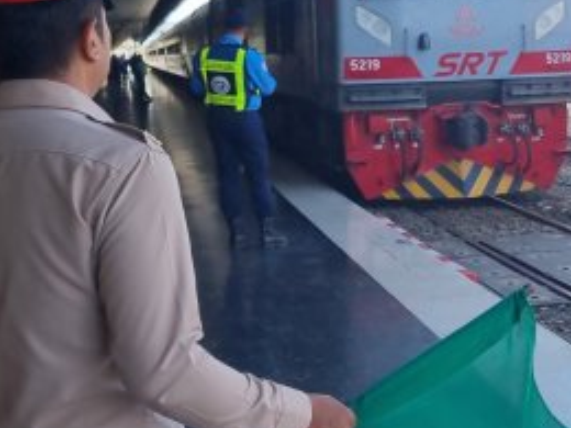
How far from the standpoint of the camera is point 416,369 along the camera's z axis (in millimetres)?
2460

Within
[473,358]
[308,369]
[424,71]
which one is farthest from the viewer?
[424,71]

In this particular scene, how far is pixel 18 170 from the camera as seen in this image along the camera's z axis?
183 cm

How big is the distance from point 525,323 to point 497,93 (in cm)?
856

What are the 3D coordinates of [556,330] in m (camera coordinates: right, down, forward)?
(1.59, 0.68, 6.81)

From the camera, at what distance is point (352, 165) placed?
11017 mm

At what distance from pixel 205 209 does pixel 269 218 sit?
7.73 feet

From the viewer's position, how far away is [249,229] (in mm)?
9947

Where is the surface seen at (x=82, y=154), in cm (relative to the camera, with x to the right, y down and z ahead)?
(-30, -9, 179)

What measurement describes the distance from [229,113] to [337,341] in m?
3.23

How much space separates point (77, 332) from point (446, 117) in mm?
9430

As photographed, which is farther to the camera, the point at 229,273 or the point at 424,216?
the point at 424,216

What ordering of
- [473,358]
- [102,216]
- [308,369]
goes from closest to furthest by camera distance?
1. [102,216]
2. [473,358]
3. [308,369]

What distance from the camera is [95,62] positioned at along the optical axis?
2.03 metres

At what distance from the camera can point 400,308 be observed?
6.95 m

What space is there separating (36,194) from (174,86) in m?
43.8

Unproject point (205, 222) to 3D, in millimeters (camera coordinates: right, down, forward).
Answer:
(-705, 79, 10530)

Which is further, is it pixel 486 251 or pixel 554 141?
pixel 554 141

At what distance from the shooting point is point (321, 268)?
326 inches

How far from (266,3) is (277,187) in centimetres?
246

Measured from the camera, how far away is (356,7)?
34.7ft

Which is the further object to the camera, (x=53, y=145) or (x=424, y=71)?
(x=424, y=71)

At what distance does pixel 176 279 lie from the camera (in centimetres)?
183
